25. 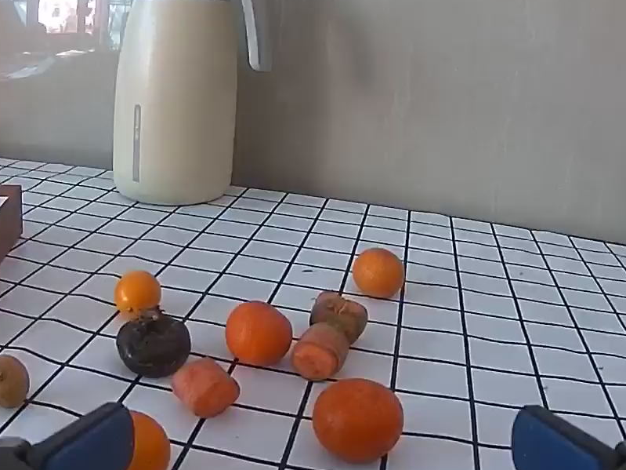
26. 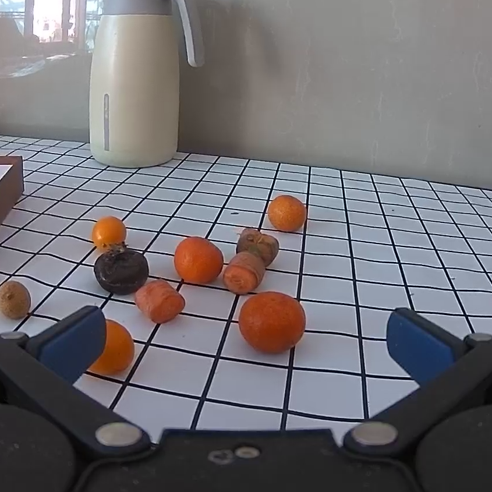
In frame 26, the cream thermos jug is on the left.
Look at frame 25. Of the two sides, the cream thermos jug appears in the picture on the left.
